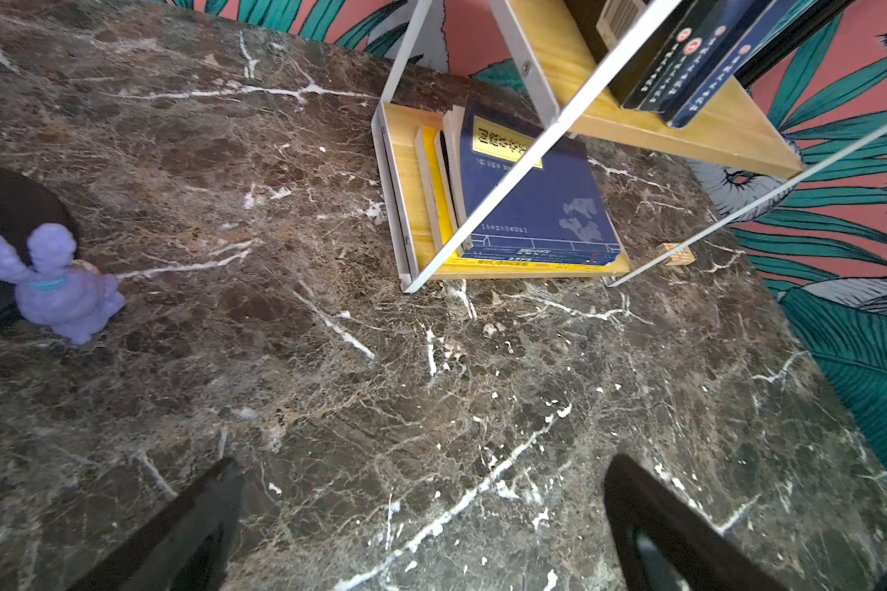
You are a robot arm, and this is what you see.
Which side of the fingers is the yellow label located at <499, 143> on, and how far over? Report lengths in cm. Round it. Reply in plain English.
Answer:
My estimate is 8 centimetres right.
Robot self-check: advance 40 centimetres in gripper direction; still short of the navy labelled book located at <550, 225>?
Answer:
no
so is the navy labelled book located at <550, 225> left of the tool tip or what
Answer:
no
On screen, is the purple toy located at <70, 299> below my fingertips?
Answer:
No.
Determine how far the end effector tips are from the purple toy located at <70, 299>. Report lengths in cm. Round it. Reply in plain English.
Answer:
22 centimetres in a straight line.
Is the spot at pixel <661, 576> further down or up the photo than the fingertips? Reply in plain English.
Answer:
The spot at pixel <661, 576> is further down in the photo.
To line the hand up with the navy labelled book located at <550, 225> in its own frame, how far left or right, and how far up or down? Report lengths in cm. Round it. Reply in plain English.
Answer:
Move the gripper 13 centimetres right and 4 centimetres down.
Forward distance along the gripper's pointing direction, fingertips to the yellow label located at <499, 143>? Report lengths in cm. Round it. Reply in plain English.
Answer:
Roughly 30 centimetres ahead of the tips.
